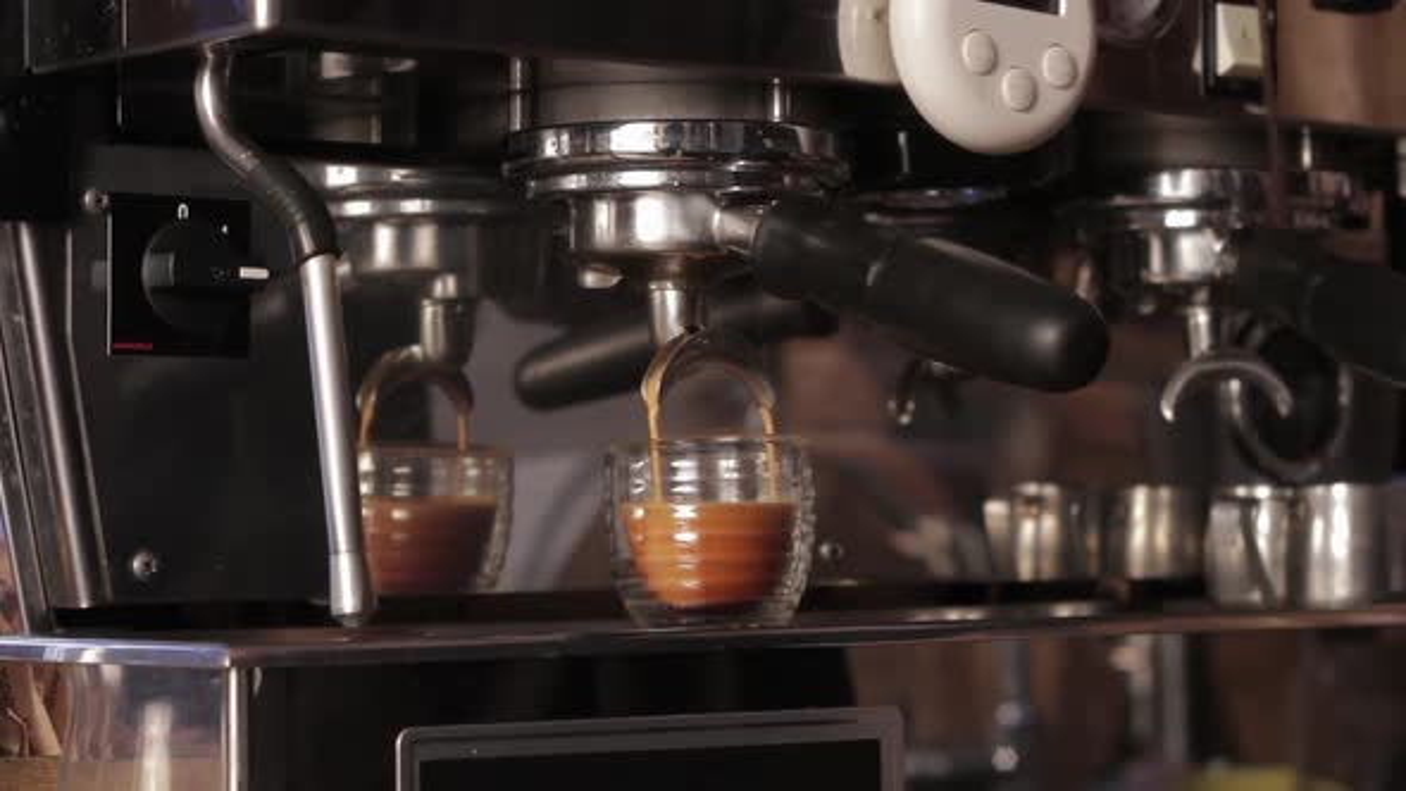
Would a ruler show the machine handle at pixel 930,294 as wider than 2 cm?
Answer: yes
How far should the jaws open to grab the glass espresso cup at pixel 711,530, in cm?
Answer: 6.8 cm
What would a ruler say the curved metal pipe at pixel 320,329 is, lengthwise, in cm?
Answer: 17.9 cm
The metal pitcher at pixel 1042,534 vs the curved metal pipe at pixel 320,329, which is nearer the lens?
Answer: the curved metal pipe
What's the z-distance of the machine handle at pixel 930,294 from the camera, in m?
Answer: 1.252 m
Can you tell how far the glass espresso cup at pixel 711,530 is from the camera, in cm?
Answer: 136.3 cm
